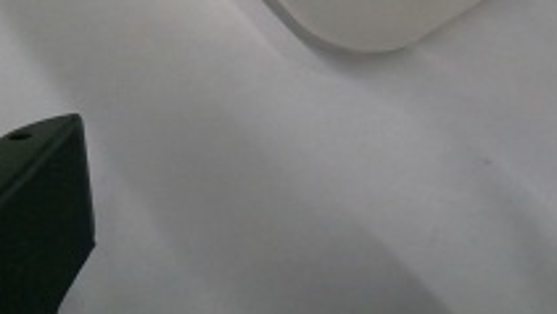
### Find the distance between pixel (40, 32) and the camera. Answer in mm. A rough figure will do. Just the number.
133

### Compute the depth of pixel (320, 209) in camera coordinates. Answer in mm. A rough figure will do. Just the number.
128

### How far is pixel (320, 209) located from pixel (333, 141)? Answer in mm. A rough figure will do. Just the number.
18

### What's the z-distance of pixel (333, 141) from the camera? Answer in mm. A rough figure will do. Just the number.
137

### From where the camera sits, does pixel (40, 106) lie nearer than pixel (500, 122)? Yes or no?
yes

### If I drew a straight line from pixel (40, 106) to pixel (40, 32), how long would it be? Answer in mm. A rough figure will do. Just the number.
20

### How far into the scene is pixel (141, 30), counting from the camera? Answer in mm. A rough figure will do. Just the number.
139

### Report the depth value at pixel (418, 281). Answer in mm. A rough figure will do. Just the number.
125

